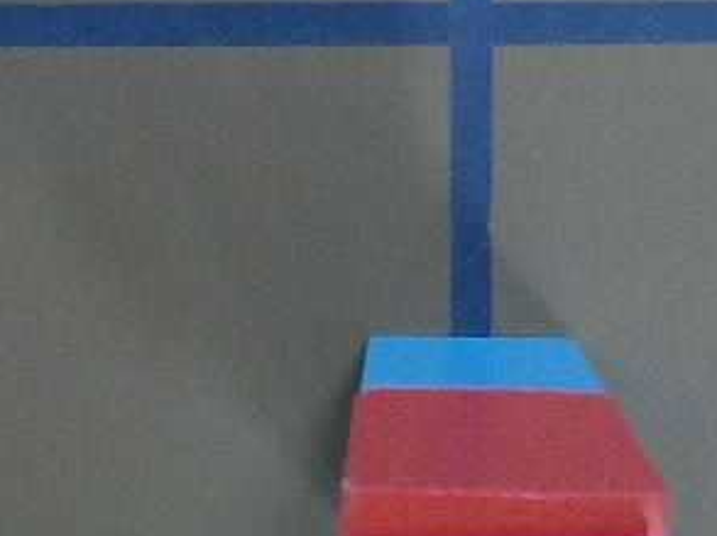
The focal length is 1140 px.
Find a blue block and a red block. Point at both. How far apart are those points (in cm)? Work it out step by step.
Blue block: at (404, 363), depth ≈ 24.1 cm
Red block: at (453, 468), depth ≈ 18.2 cm
Gap across the image ≈ 1.0 cm
Depth gap = 24.1 − 18.2 = 5.9 cm
Total distance = √(gap across the image² + depth gap²) = √(1.0² + 5.9²) = 6.0 cm
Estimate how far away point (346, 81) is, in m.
0.262
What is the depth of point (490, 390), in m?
0.221
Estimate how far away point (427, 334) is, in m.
0.267
